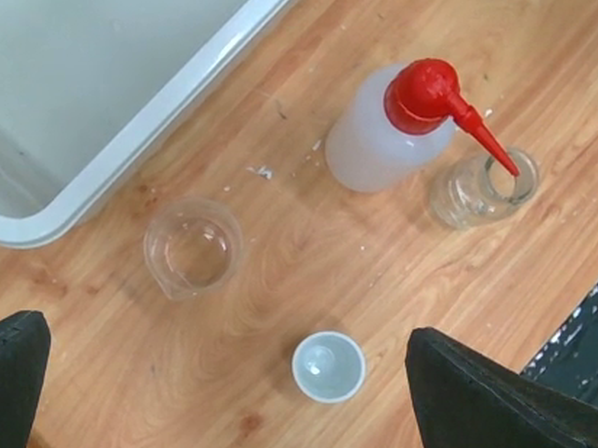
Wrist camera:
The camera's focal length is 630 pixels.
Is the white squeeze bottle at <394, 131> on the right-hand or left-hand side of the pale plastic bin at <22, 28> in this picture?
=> right
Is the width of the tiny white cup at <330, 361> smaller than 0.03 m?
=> no
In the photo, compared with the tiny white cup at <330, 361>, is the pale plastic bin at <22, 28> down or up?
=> up
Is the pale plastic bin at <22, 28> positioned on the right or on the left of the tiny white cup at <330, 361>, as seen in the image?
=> left
